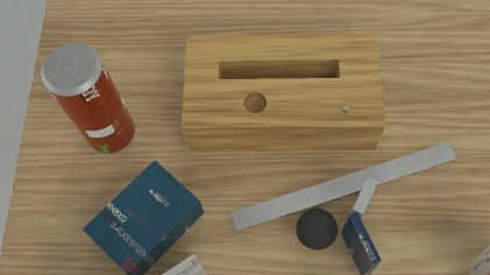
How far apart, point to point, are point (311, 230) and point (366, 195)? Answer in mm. 59mm
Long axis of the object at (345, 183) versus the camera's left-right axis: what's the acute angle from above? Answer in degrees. 18 degrees
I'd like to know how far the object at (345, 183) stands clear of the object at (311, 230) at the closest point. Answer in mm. 11mm
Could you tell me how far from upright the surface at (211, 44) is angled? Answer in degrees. 90 degrees
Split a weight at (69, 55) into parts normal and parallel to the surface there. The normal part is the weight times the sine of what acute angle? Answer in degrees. 90 degrees
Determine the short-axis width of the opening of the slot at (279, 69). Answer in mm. 21mm
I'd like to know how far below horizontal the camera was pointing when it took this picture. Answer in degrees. 65 degrees
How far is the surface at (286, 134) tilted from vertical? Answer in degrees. 0 degrees
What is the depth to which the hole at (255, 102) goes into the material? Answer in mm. 16mm
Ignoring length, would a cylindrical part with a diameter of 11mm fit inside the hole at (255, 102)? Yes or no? yes
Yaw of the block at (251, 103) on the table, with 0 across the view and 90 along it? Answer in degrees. 1 degree
